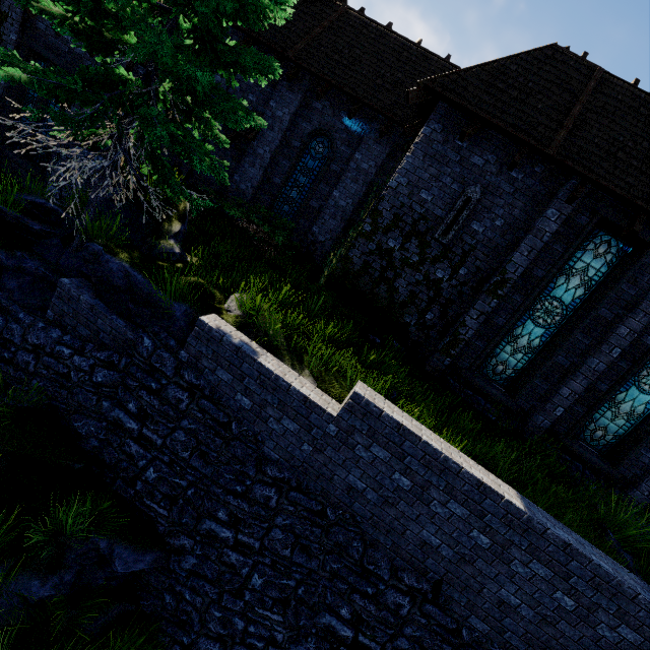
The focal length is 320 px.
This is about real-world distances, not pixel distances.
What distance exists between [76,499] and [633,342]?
12320 millimetres

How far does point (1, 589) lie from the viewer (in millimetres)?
4707

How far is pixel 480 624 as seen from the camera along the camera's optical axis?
215 inches

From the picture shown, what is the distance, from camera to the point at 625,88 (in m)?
8.55

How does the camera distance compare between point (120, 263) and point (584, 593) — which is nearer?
point (584, 593)

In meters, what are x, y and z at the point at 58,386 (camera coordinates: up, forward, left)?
(-1.21, 6.42, 5.26)

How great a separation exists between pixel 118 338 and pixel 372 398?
5036mm

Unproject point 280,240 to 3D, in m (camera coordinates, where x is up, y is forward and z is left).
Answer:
(2.51, 9.62, 1.31)

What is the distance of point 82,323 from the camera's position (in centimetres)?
654

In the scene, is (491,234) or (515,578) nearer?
(515,578)

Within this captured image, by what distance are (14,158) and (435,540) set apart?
689 inches

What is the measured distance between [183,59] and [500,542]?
9.37 m

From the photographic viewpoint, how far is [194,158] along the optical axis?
6148mm

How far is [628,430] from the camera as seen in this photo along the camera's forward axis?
855cm

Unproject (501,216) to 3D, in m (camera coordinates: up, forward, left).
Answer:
(2.82, 8.48, -4.60)

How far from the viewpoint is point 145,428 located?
6195 millimetres

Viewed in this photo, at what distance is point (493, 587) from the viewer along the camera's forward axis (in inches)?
209

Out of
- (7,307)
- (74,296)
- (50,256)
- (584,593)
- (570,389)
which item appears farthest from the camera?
(570,389)

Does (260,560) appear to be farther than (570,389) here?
No

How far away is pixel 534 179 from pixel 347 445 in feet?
26.2

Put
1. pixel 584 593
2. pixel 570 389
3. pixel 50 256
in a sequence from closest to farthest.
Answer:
pixel 584 593 < pixel 50 256 < pixel 570 389

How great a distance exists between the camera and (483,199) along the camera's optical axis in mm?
8516

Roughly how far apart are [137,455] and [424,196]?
9.08 metres
